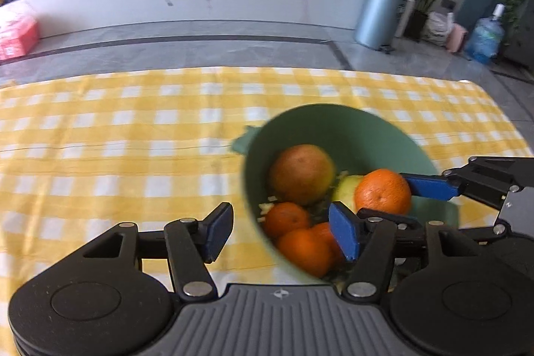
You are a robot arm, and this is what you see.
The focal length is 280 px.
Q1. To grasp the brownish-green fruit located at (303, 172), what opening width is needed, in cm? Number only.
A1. 5.9

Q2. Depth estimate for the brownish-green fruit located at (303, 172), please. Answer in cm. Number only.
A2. 25.7

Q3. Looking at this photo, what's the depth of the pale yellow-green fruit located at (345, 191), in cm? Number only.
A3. 25.8

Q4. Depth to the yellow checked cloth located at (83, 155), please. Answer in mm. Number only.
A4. 287

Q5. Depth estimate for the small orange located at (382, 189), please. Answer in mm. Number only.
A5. 199

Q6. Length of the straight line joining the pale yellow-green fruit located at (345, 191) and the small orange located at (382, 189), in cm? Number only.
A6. 6.2

